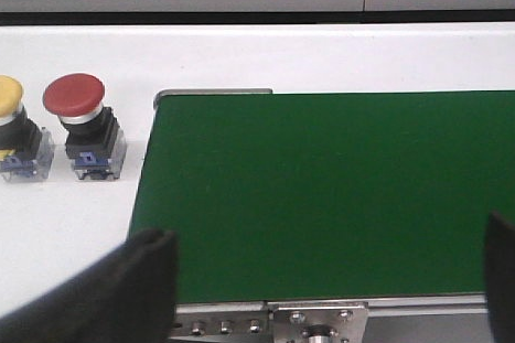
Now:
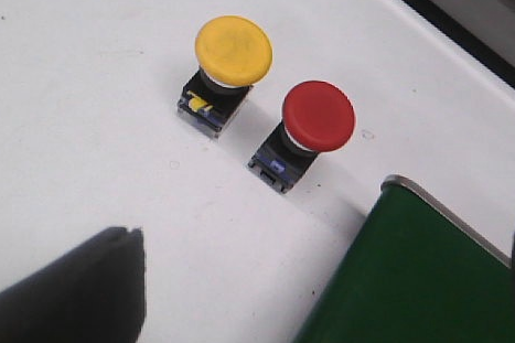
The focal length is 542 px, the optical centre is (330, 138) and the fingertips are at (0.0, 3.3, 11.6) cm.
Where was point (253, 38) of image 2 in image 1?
out of view
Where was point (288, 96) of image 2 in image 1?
[44, 96]
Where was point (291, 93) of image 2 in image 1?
[45, 94]
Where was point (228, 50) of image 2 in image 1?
out of view
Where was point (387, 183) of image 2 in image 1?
[157, 101]
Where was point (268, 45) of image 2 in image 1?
[12, 80]
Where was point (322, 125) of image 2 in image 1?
[77, 97]
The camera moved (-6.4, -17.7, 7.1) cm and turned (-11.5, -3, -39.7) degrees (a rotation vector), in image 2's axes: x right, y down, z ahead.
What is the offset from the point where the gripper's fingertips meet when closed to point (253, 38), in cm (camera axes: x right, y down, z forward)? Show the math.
Match in image 1: out of view, so can't triangulate
Depth: about 27.4 cm
Right of the camera = (x - centre x) * depth / focal length = (253 - 330) * 27.4 / 542 = -3.9 cm
Down from the camera = (y - centre y) * depth / focal length = (38 - 138) * 27.4 / 542 = -5.1 cm
Offset = (right, down, depth) - fingertips = (-3.9, -5.1, 27.4) - (0.0, 3.3, 11.6) = (-3.9, -8.4, 15.8) cm
Between the fingers? no
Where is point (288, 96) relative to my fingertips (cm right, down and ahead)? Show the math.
Match in image 1: (44, 96)
Lens distortion: small
With the camera's turn undone = (44, 96) rotated by (11.5, 3, 39.7) degrees = (192, -181)
Shift in y = -181 - 96 = -277 px
Pixels from centre = -181 - 138 = -319 px
Depth = (focal length * move down - pixels from centre * move ahead) / shift = (542 * (-17.7) - (-319) * 7.1) / (-277) = (-9593.4 - (-2264.9)) / (-277) = -7328.5 / (-277) = 26.5 cm
Right of the camera = (x - centre x) * depth / focal length = (288 - 330) * 26.5 / 542 = -2.1 cm
Down from the camera = (y - centre y) * depth / focal length = (96 - 138) * 26.5 / 542 = -2.1 cm
Offset = (right, down, depth) - fingertips = (-2.1, -2.1, 26.5) - (0.0, 3.3, 11.6) = (-2.1, -5.4, 14.9) cm
Between the fingers? no
